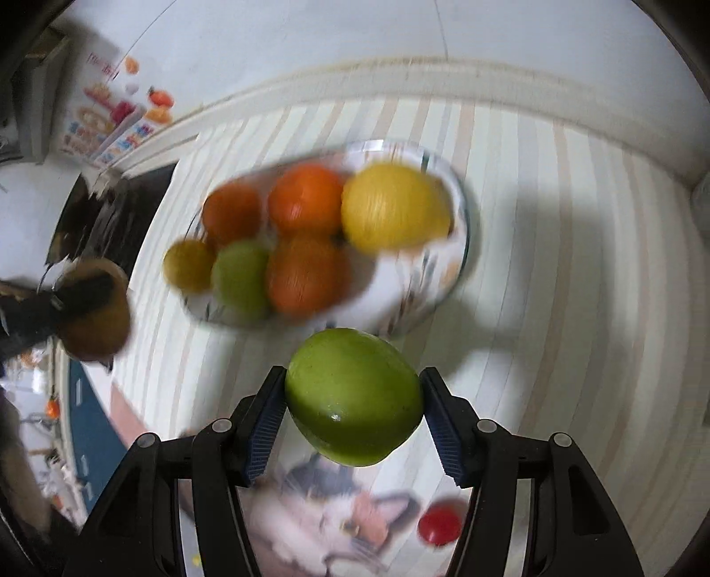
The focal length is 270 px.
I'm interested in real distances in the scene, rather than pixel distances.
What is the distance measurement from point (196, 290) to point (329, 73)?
0.266 metres

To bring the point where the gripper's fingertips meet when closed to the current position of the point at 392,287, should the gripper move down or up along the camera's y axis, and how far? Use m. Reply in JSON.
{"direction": "up", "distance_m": 0.046}

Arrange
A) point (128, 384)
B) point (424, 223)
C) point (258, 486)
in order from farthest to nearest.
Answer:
point (128, 384) → point (258, 486) → point (424, 223)

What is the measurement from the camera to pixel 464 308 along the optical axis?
17.4 centimetres

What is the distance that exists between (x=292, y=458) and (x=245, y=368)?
0.089 meters

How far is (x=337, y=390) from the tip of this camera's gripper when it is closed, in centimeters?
3.8

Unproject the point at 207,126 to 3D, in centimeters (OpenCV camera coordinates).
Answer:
(-25.0, -30.1, 35.1)

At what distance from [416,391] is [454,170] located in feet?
0.600

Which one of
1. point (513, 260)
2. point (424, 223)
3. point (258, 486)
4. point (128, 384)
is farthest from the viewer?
point (128, 384)

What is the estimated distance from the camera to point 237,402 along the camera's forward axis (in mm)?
223

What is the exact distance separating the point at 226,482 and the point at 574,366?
201 mm

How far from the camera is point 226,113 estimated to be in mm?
314

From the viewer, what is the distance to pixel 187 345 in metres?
0.261

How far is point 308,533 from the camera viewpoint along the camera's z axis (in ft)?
0.568

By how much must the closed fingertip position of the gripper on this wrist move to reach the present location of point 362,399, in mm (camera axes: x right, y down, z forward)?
(2, -4, -41)

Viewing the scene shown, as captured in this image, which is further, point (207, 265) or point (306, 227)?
point (207, 265)

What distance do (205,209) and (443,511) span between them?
30.3 cm

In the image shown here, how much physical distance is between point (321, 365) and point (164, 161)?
22.77 inches

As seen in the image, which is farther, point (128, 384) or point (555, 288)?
point (128, 384)

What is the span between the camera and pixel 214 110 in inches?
12.08

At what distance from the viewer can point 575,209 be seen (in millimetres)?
154

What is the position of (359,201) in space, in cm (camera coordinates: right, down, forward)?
(0.3, -5.6, 14.7)

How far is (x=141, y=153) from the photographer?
0.462 meters

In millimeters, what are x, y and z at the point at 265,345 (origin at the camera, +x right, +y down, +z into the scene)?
(-75, 37, 223)

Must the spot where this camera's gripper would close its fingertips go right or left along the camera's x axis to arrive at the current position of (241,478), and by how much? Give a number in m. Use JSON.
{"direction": "left", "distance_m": 0.031}

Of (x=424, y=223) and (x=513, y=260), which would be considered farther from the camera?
(x=513, y=260)

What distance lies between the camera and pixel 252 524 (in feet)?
0.629
